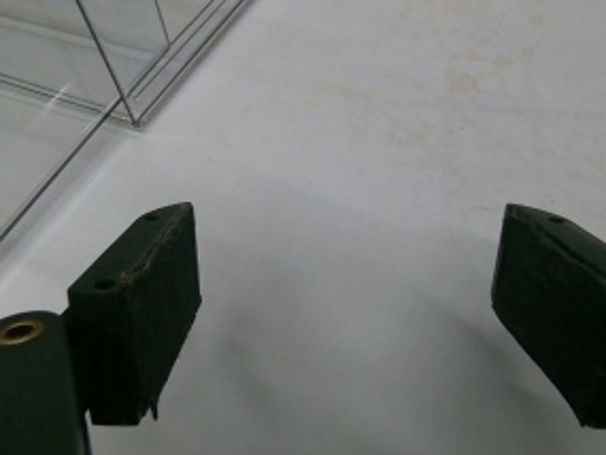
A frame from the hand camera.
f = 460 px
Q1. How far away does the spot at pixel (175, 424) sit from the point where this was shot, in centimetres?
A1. Estimated at 10.6cm.

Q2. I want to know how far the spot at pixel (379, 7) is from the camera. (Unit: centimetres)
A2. 18.8cm from the camera.

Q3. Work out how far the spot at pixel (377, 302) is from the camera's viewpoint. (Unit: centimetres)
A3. 11.9cm.

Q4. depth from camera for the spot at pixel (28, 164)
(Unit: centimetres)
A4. 15.1cm, roughly.

